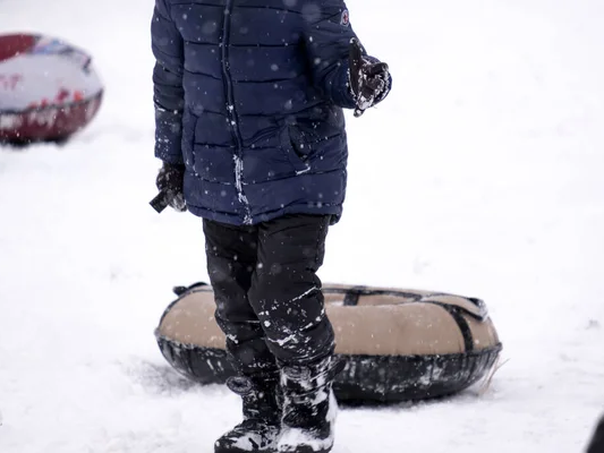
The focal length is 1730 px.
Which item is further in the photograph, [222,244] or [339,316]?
[339,316]

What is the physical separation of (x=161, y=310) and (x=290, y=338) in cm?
554

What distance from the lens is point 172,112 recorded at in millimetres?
6565

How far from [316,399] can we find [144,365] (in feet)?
10.8

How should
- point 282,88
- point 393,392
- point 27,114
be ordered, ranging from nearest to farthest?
point 282,88 < point 393,392 < point 27,114

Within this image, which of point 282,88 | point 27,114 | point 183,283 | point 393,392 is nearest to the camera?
point 282,88

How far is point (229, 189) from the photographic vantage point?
19.7ft

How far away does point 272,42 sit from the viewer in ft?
18.9

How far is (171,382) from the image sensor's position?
9.00 meters

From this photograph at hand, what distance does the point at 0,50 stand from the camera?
22.7m

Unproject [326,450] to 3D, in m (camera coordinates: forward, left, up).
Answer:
(6.12, -0.09, -0.79)

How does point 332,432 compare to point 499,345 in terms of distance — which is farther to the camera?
point 499,345

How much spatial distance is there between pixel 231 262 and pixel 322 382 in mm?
599

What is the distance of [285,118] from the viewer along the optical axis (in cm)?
583

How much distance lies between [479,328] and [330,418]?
2.47 meters

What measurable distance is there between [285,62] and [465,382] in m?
3.06

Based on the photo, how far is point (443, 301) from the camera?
8.88 m

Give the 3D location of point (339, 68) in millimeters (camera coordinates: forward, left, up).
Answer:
(5570, -120, 509)

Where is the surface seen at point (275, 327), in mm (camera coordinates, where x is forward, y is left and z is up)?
(5950, 90, -349)

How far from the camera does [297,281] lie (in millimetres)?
5895

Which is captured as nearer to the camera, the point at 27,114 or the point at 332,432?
the point at 332,432

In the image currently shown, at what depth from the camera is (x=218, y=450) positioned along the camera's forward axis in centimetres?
621

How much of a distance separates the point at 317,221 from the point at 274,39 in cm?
66
